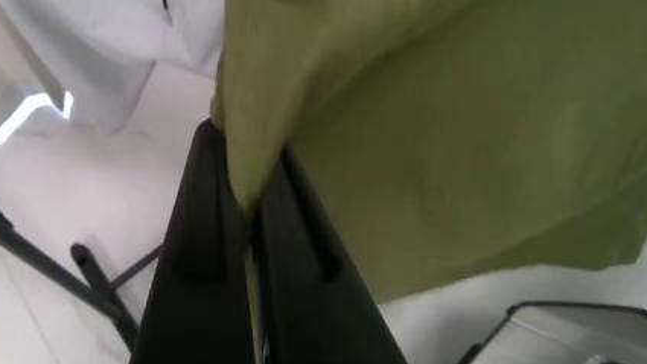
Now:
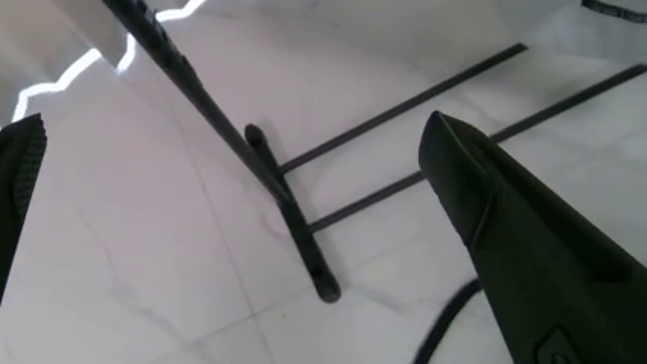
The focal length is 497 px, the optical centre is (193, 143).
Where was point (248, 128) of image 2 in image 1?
[74, 248]
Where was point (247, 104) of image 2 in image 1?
[71, 221]
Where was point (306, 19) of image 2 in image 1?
[119, 133]
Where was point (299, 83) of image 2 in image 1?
[118, 196]
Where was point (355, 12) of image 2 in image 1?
[162, 125]
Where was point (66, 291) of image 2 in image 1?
out of view
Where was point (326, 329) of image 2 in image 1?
out of view
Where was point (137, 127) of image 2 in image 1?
out of view
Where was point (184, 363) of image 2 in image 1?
out of view
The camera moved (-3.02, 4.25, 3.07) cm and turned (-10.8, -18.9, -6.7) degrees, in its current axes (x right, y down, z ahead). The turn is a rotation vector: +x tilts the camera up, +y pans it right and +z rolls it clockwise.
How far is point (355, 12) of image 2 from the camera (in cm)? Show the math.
In image 1: (162, 125)
Lens distortion: small
With the camera's turn undone = (162, 125) rotated by (10.8, 18.9, 6.7) degrees = (339, 33)
Parallax in y = 33 − 12 = 21 px
Pixels from centre = 33 − 143 = -110 px
Depth = (focal length × move down − pixels from centre × move ahead) / parallax = (497 × 4.25 − (-110) × 3.07) / 21 = (2112.25 − (-337.7)) / 21 = 2449.95 / 21 = 116.7 cm
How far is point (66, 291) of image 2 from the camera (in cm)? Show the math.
In image 1: out of view, so can't triangulate
Depth by eye ≈ 114.3 cm
